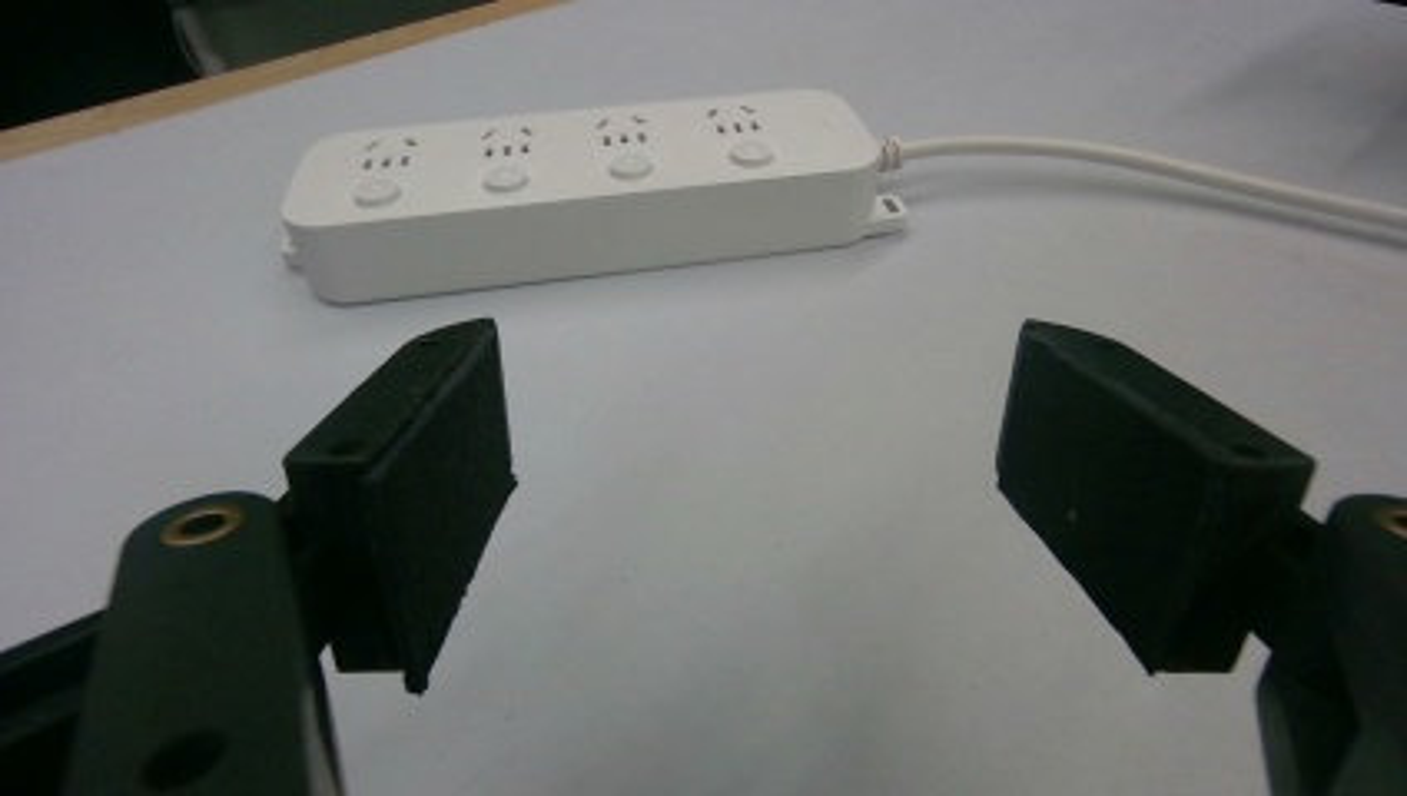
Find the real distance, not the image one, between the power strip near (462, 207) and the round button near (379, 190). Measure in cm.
2.9
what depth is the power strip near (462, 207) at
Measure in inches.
9.1
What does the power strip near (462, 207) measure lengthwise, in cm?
19.5
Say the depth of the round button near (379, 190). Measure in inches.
9.2
